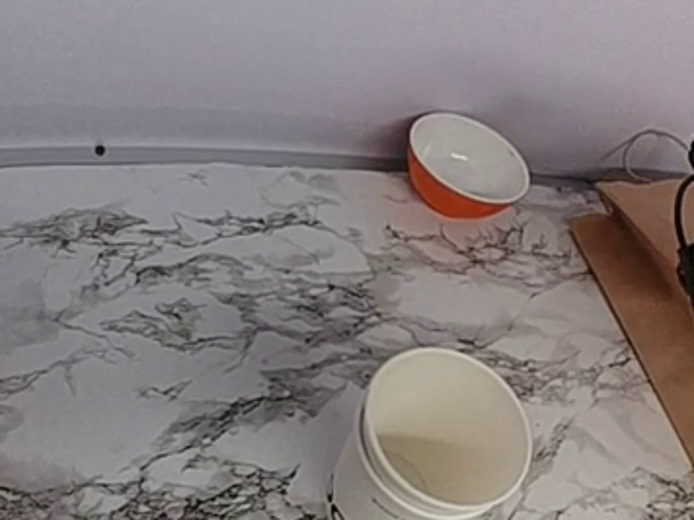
<question>How far away does the surface at 572,304 sit from the point where this was shot? A rough figure will do. Reply in plain English.</question>
<answer>Relative to the camera, the surface at 572,304 sits at a depth of 582 millimetres.</answer>
<question>In this picture, how far from the camera is the surface at 310,343? A rough figure will do. Reply in plain English.</question>
<answer>From the viewpoint of this photo, the surface at 310,343 is 470 millimetres away.</answer>
<question>Which is closer: the surface at 145,437, the surface at 521,427? Reply in plain English.</question>
<answer>From the camera's viewpoint, the closer of the surface at 145,437 and the surface at 521,427 is the surface at 521,427.</answer>
<question>If you stretched a string from the surface at 572,304 straight to the surface at 556,219, how long would it be? A rough figure will do. Reply in plain English.</question>
<answer>In the real scene, the surface at 572,304 and the surface at 556,219 are separated by 117 millimetres, point to point.</answer>
<question>how far away is the surface at 145,193 from the camera in this shot
A rough figure will do. Reply in plain English.</question>
<answer>As far as I can tell, the surface at 145,193 is 515 millimetres from the camera.</answer>
<question>What's the distance to the surface at 556,219 from the camera position? A rough figure will do. Reply in plain English.</question>
<answer>Along the camera's viewing axis, the surface at 556,219 is 662 millimetres out.</answer>
